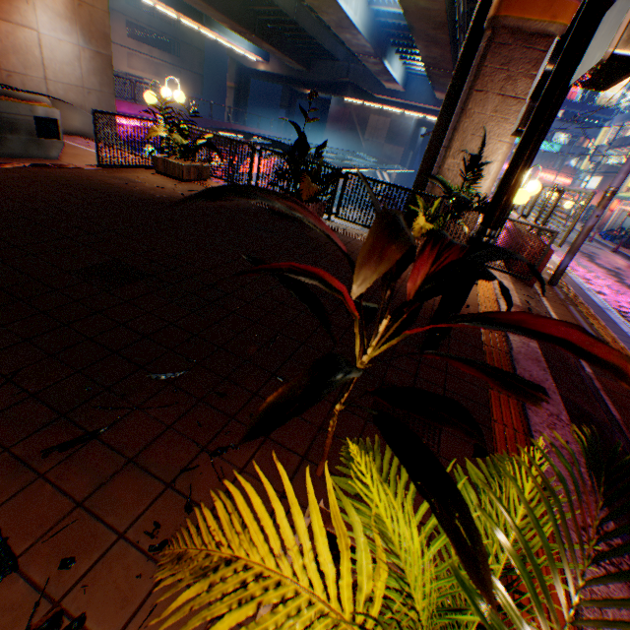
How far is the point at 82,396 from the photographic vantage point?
214 cm

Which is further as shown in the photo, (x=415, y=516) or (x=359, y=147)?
(x=359, y=147)

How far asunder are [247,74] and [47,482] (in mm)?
50186

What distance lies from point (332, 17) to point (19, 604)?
80.5ft

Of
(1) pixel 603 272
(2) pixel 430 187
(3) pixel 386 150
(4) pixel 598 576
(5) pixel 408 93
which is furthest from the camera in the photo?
(3) pixel 386 150

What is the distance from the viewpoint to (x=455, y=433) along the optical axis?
262 cm

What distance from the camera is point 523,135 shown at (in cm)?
257

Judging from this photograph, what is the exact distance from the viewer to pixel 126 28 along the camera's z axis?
3672 cm

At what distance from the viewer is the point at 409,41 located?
22641 millimetres

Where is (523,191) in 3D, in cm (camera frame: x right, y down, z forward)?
(380, -225, 574)

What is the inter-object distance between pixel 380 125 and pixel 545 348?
159ft

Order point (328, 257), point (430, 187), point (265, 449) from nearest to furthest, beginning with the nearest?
1. point (265, 449)
2. point (328, 257)
3. point (430, 187)

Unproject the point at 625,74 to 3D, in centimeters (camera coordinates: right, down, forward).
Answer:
(129, -100, 131)

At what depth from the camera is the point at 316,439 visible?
2.26 m

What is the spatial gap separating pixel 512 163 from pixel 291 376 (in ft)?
8.53

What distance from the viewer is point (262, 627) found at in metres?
0.68

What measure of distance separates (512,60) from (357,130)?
44.6 metres

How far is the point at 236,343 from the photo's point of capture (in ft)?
9.86

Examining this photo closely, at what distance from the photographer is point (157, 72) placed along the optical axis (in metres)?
42.3

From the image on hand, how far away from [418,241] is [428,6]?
14296mm

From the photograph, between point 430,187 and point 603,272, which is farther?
point 603,272

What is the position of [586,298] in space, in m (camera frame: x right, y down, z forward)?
(6.90, -0.41, 8.02)

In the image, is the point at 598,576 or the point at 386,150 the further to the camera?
the point at 386,150
